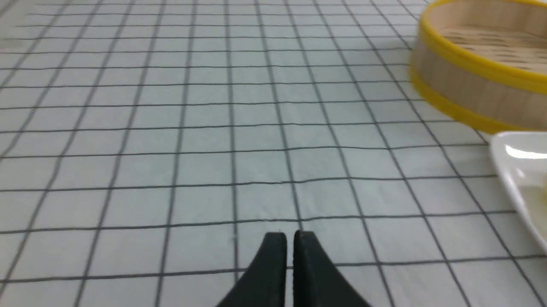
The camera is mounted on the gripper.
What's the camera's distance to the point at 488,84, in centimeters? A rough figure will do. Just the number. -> 37
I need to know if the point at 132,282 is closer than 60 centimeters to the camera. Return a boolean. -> True
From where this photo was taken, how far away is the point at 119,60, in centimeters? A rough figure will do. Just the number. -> 49
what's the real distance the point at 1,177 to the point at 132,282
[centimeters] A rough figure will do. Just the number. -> 17
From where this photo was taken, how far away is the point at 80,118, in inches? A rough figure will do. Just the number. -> 15
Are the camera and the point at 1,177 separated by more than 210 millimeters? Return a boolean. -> True
